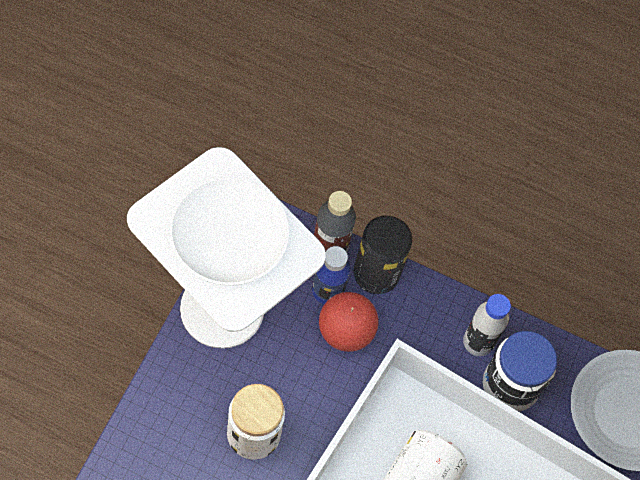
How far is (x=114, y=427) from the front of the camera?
1730 mm

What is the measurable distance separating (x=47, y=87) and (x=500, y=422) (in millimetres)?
1439

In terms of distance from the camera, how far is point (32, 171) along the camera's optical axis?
2709 millimetres

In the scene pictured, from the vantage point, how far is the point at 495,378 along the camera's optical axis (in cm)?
173.2

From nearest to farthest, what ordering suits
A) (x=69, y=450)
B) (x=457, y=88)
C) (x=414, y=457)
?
(x=414, y=457) → (x=69, y=450) → (x=457, y=88)

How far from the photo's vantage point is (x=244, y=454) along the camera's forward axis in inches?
67.31

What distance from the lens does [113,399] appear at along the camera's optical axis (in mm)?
2519

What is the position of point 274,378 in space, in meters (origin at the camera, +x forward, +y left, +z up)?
(1.778, 0.061, -0.186)

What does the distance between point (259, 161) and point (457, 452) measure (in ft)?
3.971

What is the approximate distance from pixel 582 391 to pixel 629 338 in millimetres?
913

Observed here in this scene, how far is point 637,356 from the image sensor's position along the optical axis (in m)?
1.818

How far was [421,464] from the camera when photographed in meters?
1.658

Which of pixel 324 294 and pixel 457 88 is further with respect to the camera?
pixel 457 88

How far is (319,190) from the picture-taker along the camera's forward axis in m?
2.748

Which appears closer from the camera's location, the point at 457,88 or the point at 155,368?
the point at 155,368

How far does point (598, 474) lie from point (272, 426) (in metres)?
0.429

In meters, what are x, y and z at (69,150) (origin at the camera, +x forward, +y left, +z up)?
(2.737, 0.516, 0.185)
